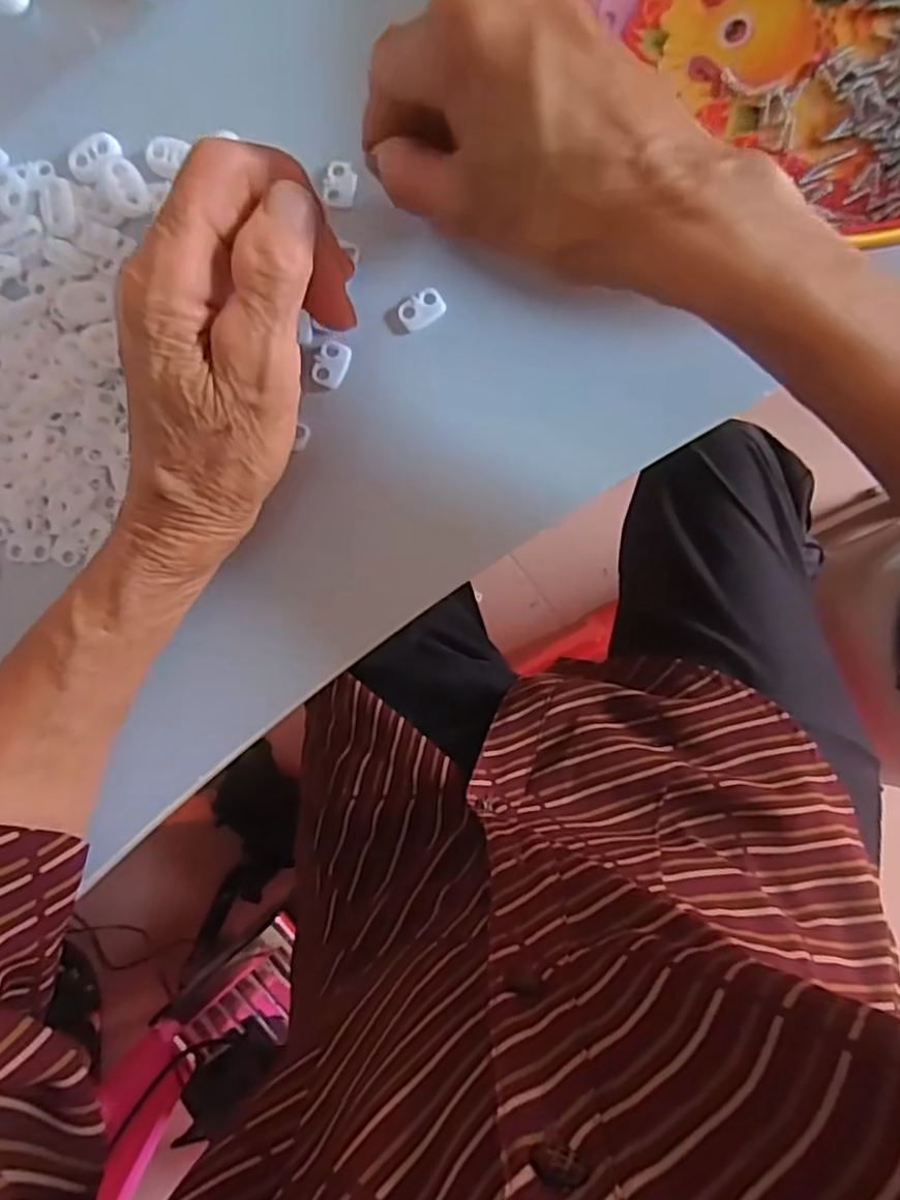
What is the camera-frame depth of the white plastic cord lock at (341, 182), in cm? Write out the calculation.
Opposite edges: (339, 160), (339, 209)
True size across the line of sight: about 2.0 cm
Apparent size = 209 - 160 = 49 px
Focal length: about 710 px
Distance = focal length * true size / apparent size = 710 * 2.0 / 49 = 29.0 cm
